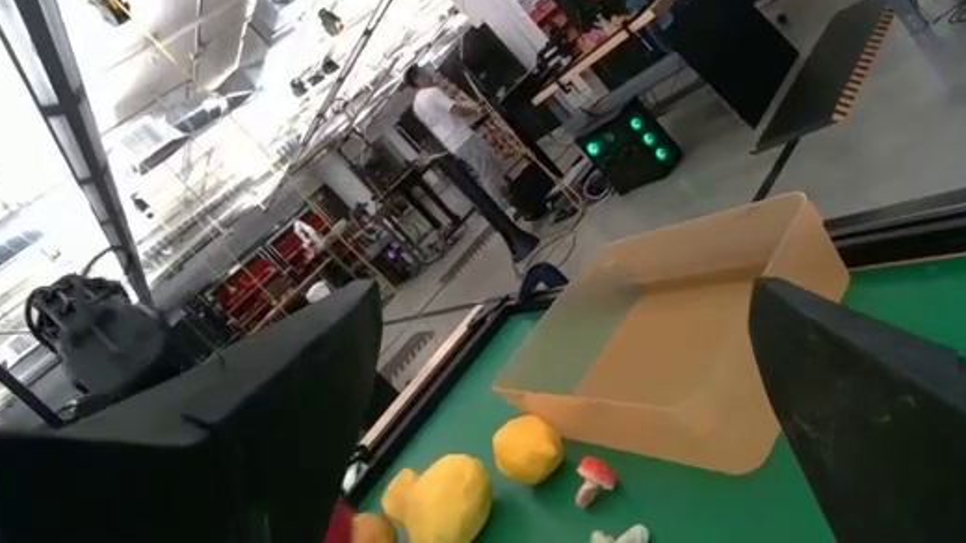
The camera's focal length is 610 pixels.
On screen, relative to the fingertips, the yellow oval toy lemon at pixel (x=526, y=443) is lower.
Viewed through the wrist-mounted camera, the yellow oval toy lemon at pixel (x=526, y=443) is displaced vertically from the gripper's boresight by 0.29m down.
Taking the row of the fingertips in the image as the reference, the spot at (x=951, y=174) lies above it.
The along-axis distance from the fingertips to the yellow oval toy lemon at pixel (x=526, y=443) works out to 0.29m.
